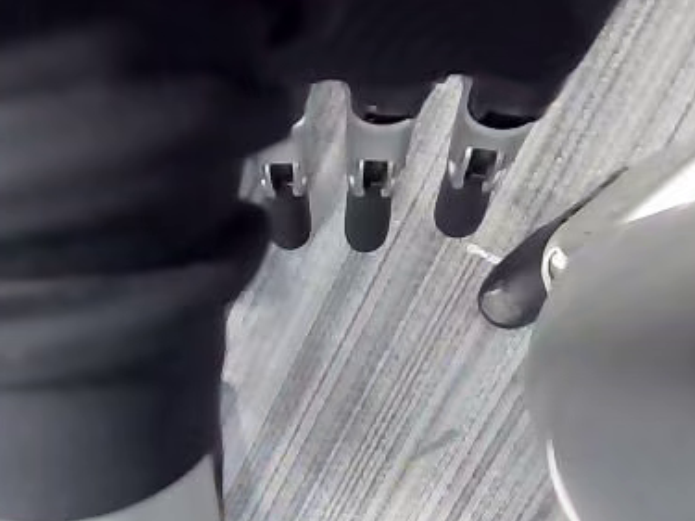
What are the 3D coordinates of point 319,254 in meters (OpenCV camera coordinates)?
(-0.029, -0.005, 0.611)

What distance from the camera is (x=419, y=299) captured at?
0.573 meters

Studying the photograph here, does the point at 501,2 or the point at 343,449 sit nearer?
the point at 501,2

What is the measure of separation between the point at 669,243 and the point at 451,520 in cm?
46.0

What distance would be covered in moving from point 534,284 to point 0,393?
0.486 m

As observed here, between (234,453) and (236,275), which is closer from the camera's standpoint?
(236,275)

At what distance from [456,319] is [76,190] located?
53.4 centimetres

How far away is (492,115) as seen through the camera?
12.1 centimetres

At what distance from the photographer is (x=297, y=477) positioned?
23.68 inches

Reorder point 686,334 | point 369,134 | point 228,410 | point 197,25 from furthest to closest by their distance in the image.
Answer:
point 228,410
point 369,134
point 686,334
point 197,25

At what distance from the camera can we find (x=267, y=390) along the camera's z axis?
0.619m

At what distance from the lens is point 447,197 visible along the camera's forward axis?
17.4 centimetres

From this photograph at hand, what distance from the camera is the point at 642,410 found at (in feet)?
0.370

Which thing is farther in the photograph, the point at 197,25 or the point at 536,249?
the point at 536,249

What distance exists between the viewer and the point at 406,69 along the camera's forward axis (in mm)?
71

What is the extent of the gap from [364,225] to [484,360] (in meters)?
0.394

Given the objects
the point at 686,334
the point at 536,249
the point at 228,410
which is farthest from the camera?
the point at 228,410

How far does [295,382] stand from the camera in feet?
2.000

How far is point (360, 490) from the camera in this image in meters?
0.579

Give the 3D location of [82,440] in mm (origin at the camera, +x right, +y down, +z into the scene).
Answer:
(-27, 19, 57)

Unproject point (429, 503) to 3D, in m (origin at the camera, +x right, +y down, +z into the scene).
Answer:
(0.084, 0.249, 0.556)

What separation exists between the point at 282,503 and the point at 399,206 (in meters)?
0.349
